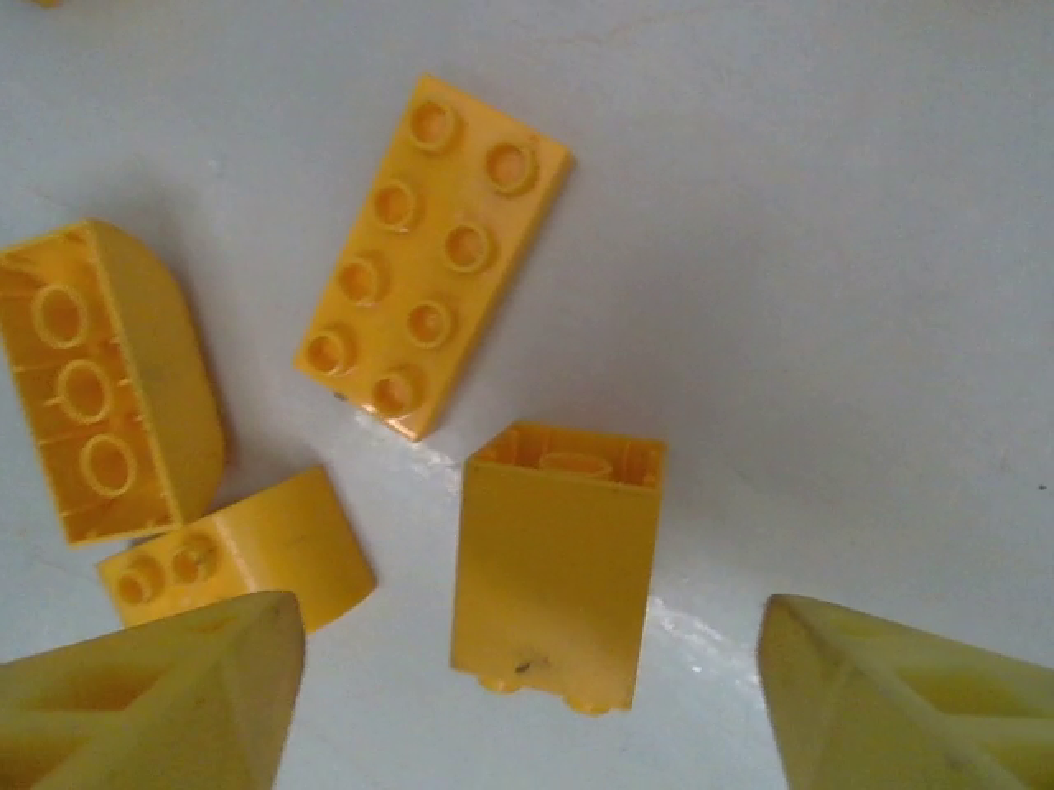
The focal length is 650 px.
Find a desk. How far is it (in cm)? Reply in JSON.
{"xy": [824, 247], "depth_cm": 11.5}
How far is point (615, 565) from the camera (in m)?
0.100
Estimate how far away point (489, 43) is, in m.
0.123
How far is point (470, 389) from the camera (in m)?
0.135
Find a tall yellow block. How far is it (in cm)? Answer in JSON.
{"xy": [557, 527], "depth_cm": 10.1}
